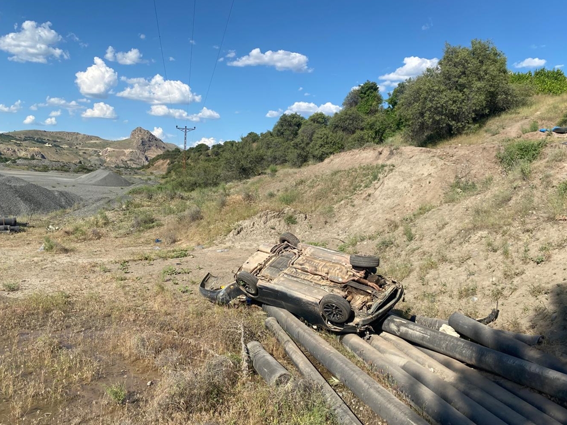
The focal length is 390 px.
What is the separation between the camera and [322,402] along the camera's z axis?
14.1 feet

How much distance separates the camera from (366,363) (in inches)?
208

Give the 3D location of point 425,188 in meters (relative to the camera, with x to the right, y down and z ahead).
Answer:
(5.13, -0.85, 14.21)

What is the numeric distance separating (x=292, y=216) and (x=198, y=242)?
3.94m

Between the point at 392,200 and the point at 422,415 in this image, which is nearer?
the point at 422,415

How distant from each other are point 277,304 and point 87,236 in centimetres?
1196

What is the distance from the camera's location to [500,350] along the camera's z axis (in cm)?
489

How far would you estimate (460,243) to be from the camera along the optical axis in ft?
30.3

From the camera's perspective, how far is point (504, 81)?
2157 cm

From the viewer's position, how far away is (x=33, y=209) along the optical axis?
2190 cm

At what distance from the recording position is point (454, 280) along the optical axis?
804 centimetres

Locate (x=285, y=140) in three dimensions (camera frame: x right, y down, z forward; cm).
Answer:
(18, -963, 5185)

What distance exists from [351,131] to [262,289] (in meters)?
34.3

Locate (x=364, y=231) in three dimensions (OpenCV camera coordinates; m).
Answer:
(2.76, 0.66, 13.35)

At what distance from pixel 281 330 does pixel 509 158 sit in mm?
10382

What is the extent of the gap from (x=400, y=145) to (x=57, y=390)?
19.6 meters

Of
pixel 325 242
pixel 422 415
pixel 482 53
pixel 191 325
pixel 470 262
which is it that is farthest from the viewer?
pixel 482 53

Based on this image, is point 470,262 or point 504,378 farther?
point 470,262

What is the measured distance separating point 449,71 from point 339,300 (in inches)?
786

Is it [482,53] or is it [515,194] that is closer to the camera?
[515,194]

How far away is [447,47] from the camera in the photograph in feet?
76.2

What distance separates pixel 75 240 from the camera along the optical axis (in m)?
15.3

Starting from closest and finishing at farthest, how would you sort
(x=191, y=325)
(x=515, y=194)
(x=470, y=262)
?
1. (x=191, y=325)
2. (x=470, y=262)
3. (x=515, y=194)
